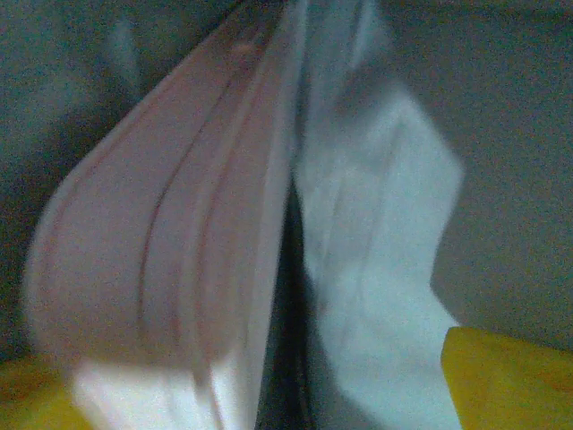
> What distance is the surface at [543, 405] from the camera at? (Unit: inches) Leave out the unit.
2.3
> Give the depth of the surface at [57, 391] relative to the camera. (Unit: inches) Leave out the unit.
2.5
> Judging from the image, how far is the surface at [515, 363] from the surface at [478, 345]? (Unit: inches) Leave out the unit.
0.4
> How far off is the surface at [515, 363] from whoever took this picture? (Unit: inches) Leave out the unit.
2.7
